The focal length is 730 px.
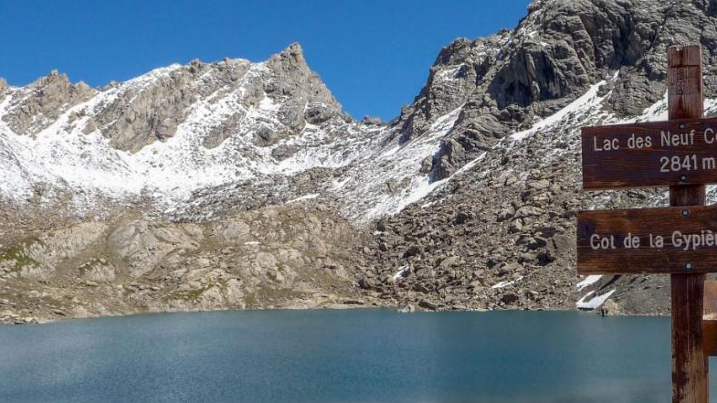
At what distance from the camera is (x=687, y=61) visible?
8560 mm

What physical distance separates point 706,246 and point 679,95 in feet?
5.99

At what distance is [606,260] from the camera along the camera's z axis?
8.53 metres

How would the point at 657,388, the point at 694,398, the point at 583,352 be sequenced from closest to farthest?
the point at 694,398, the point at 657,388, the point at 583,352

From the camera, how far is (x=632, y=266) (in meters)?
8.34

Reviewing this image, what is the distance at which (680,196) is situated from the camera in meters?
8.44

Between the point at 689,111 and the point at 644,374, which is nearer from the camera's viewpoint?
the point at 689,111

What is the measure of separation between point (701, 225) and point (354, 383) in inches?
2180

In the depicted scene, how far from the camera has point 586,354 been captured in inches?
2900

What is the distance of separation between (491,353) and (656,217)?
72826 mm

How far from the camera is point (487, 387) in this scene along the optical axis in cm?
5709

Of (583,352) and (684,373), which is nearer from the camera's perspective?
(684,373)

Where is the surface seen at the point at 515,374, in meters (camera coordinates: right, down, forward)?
(13.89, 15.24, 62.76)

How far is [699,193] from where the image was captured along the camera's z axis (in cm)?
829

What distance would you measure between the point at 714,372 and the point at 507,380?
1692 cm

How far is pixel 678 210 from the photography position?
26.8 ft

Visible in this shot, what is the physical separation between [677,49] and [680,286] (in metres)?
2.86

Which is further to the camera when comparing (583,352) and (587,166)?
(583,352)

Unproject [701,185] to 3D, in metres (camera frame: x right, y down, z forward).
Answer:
(4.05, -0.19, 8.33)

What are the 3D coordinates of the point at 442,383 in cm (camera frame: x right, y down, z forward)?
(705, 1517, 5968)

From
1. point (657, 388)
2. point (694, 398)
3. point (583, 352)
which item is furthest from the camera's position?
point (583, 352)

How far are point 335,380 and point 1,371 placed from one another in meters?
34.5

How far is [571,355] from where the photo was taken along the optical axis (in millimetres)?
72856
